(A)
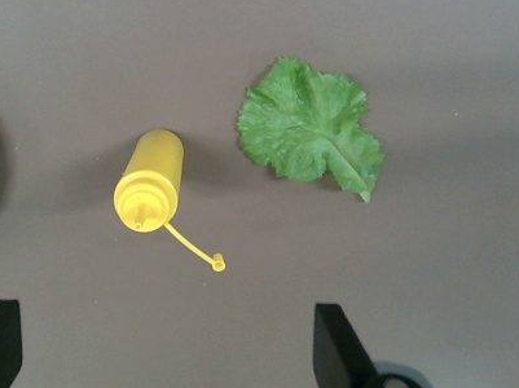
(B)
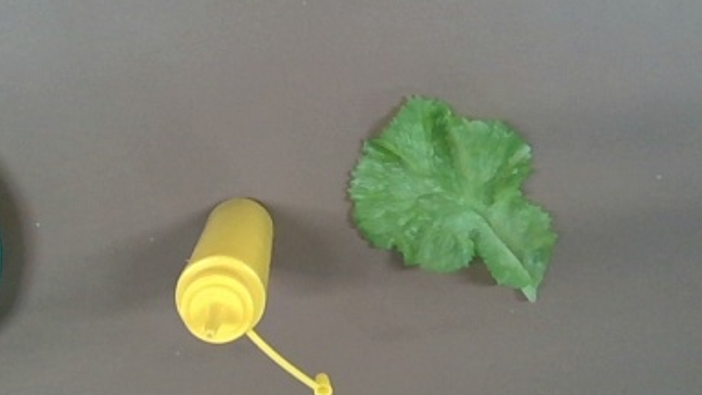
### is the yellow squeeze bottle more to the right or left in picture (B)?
left

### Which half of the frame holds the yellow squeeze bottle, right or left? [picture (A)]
left

